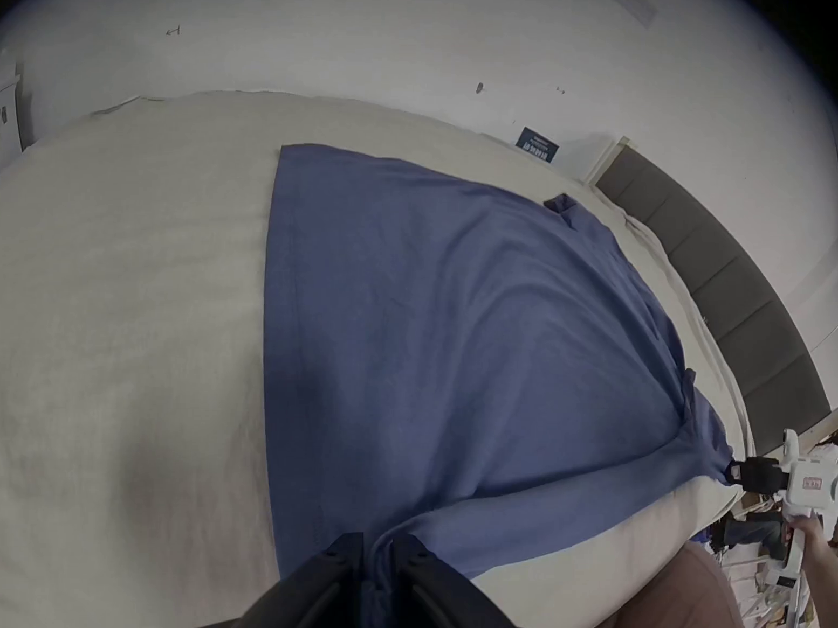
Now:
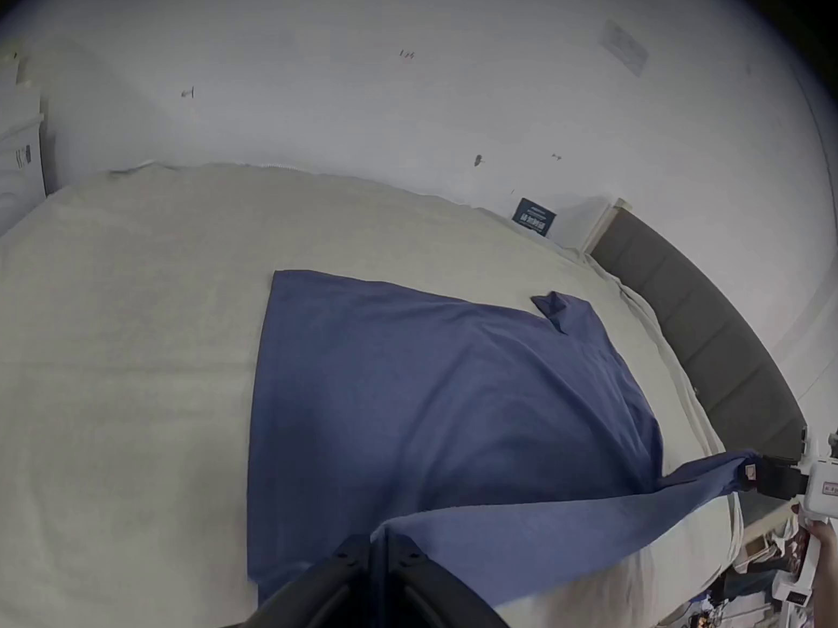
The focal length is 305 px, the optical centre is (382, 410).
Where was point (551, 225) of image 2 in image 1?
[554, 156]
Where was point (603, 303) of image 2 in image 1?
[609, 223]
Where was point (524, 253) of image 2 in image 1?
[529, 169]
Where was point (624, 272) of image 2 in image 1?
[629, 204]
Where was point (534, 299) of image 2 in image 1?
[543, 202]
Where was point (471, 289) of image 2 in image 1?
[485, 183]
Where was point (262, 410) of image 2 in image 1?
[275, 245]
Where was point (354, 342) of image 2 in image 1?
[374, 199]
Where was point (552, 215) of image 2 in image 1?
[555, 147]
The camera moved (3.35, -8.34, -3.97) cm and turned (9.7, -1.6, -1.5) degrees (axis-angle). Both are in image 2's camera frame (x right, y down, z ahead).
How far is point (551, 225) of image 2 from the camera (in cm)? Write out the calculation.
Match in image 1: (554, 156)
Lens distortion: too large to triangulate
Depth by eye: about 95.9 cm
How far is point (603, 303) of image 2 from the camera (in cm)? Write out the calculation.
Match in image 1: (609, 223)
Lens distortion: too large to triangulate
Depth by eye: about 66.1 cm
